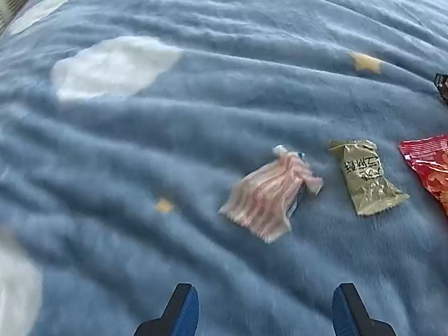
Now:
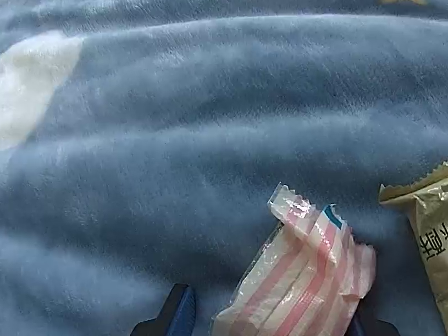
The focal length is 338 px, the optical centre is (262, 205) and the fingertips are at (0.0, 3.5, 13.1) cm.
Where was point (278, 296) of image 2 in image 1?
[267, 181]
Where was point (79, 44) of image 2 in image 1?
[178, 52]
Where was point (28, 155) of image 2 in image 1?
[137, 100]
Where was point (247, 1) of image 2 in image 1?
[282, 55]
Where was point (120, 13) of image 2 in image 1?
[204, 40]
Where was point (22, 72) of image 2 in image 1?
[130, 56]
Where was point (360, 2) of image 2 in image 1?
[343, 67]
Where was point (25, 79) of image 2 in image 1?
[132, 61]
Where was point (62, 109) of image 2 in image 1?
[164, 84]
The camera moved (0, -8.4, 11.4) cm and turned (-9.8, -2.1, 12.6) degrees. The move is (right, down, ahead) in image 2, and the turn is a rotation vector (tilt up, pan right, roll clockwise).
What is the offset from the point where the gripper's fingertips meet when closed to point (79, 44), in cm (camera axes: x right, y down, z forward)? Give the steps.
Match in image 1: (178, 52)
Lens distortion: too large to triangulate
Estimated depth ≈ 17.1 cm
Right of the camera ≈ -11.4 cm
Down from the camera ≈ -10.1 cm
From the fingertips = (right, down, depth) - fingertips = (-11.4, -10.1, 17.1) - (0.0, 3.5, 13.1) = (-11.4, -13.6, 4.0) cm
Between the fingers? no
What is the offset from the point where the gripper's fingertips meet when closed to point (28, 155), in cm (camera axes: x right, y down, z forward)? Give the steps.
Match in image 1: (137, 100)
Lens distortion: too large to triangulate
Estimated depth ≈ 14.3 cm
Right of the camera ≈ -12.1 cm
Down from the camera ≈ -2.6 cm
From the fingertips = (right, down, depth) - fingertips = (-12.1, -2.6, 14.3) - (0.0, 3.5, 13.1) = (-12.1, -6.1, 1.2) cm
Between the fingers? no
